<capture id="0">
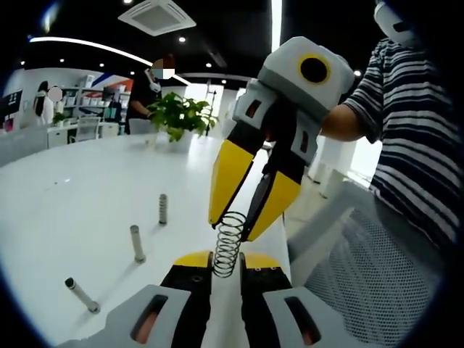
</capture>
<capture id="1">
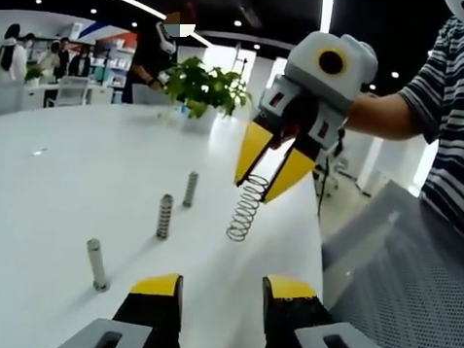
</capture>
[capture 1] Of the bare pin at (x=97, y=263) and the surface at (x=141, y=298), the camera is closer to the surface at (x=141, y=298).
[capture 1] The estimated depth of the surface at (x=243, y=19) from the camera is 3.712m.
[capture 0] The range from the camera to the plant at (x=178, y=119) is 0.732m.
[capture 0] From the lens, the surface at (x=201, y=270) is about 0.076m away.
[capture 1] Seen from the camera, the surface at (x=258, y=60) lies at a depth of 4.692m.
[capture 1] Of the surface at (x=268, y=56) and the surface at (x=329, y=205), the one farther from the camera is the surface at (x=268, y=56).
